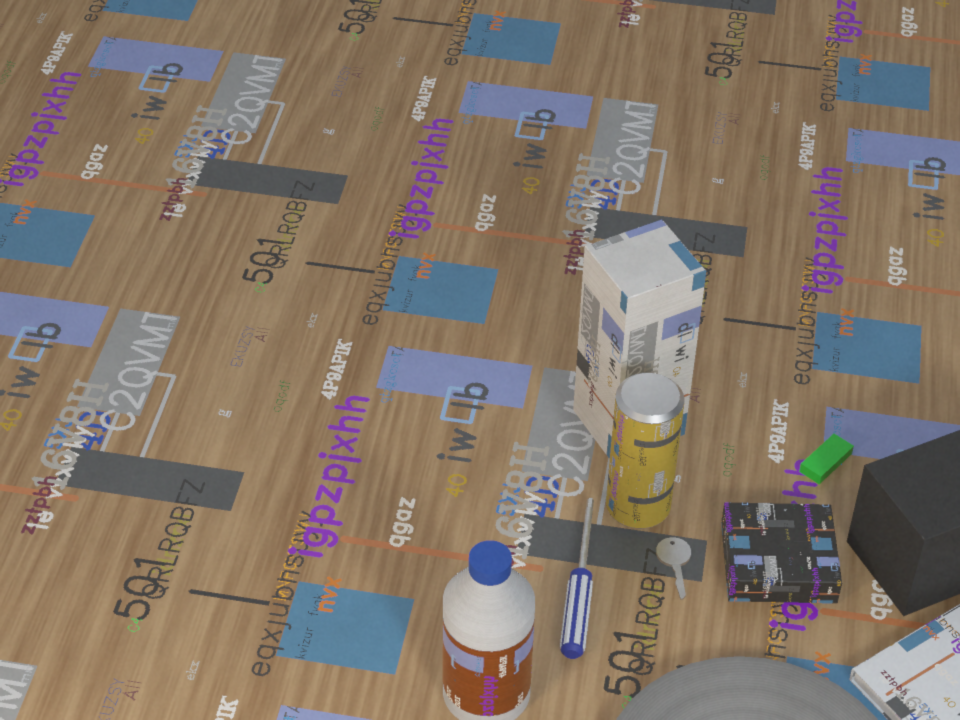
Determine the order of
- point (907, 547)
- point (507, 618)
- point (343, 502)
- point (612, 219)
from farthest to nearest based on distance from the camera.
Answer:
point (612, 219)
point (343, 502)
point (907, 547)
point (507, 618)

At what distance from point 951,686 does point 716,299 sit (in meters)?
0.451

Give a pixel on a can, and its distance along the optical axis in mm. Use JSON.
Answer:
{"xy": [644, 450], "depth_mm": 1522}

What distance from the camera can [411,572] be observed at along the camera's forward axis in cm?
156.1

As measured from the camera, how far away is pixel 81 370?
67.31 inches

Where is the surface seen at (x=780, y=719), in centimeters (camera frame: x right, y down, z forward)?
(22.2, 26.6, 146.2)

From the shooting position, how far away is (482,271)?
180.4 centimetres

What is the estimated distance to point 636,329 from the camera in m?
1.538

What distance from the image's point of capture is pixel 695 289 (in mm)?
1540

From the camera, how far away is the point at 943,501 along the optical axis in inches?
58.87

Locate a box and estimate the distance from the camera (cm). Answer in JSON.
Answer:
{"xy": [780, 553], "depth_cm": 154.5}

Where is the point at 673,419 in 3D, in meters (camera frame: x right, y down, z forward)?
(0.147, 0.045, 1.505)

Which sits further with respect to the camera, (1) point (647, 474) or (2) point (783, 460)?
(2) point (783, 460)

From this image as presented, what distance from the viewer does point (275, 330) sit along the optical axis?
1.747 metres

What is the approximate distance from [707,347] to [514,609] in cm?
43.9

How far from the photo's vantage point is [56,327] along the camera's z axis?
1.746m

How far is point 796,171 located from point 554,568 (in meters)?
0.547

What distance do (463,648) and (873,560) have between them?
36.0 cm

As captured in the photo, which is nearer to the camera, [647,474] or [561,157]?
[647,474]
